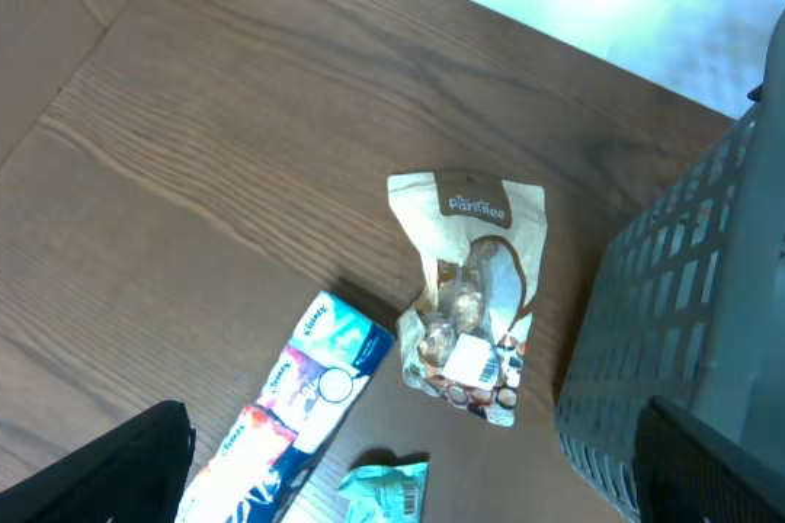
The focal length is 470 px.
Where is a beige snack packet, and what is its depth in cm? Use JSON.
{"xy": [468, 212], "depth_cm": 41.2}
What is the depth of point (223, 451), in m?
0.36
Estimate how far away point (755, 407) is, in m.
0.39
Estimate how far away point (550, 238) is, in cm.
45.6
